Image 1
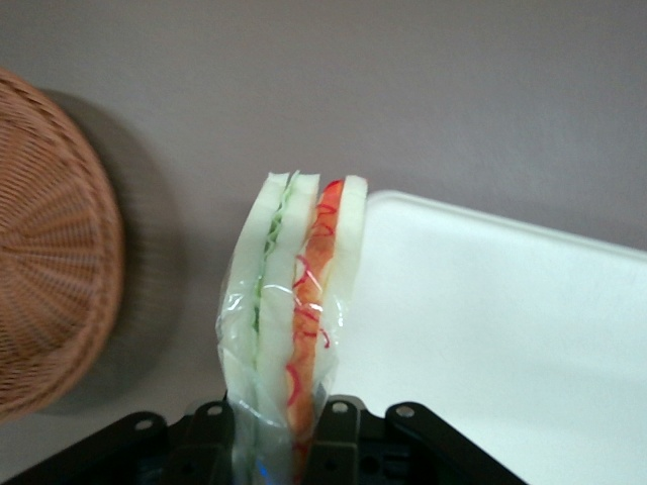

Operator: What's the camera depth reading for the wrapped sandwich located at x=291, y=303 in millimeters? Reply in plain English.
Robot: It's about 132 mm away.
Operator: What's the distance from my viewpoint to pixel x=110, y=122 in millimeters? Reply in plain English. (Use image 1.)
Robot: 334 mm or so.
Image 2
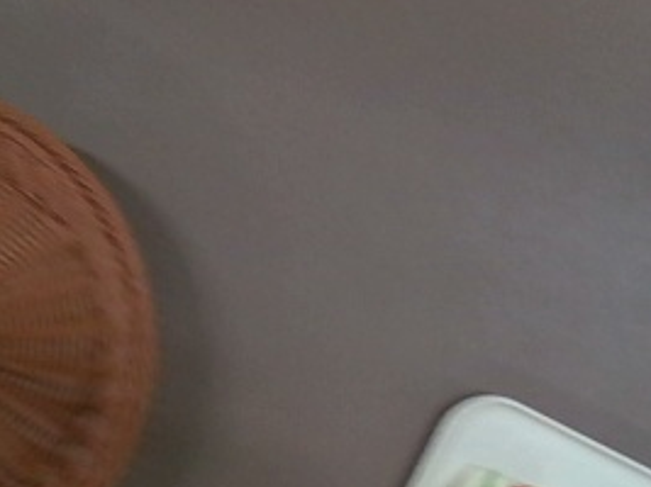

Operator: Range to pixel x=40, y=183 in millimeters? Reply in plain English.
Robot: Estimated at 556 mm.
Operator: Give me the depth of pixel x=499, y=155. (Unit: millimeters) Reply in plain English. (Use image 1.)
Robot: Estimated at 307 mm.
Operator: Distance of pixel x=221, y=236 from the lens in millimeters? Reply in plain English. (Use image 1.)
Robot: 337 mm from the camera.
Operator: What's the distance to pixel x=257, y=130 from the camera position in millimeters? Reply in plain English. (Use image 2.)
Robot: Close to 580 mm.
